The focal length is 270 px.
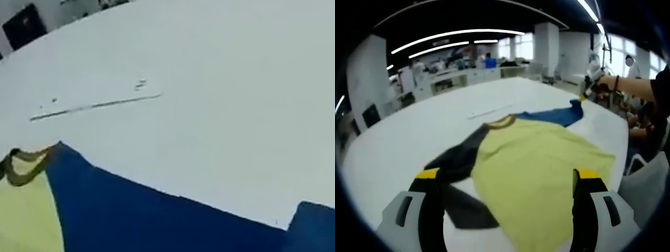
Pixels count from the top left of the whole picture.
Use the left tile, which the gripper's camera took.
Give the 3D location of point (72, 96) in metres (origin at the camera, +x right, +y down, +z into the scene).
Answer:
(-0.180, -0.058, 0.473)

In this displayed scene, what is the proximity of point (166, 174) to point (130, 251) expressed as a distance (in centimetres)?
8.6

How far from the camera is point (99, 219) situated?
244mm

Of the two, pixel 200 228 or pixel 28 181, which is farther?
pixel 28 181

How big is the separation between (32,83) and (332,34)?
2.272 ft

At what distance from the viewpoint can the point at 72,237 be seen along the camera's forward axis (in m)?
0.240

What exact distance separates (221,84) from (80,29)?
71.8 cm

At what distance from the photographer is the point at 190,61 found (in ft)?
1.372

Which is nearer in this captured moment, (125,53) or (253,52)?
(253,52)

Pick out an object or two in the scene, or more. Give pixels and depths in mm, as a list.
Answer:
- bench (262, 68): 345 mm

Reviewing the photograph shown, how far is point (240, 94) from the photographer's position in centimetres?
31.6

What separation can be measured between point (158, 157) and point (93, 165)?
3.25 inches

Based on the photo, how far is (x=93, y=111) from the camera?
1.330 ft

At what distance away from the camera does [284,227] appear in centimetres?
18.1

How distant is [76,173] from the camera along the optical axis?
30.6 centimetres

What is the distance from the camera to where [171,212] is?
222 mm

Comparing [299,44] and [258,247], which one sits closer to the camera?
[258,247]

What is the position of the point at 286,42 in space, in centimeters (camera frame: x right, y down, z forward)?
(18.2, -14.2, 38.5)
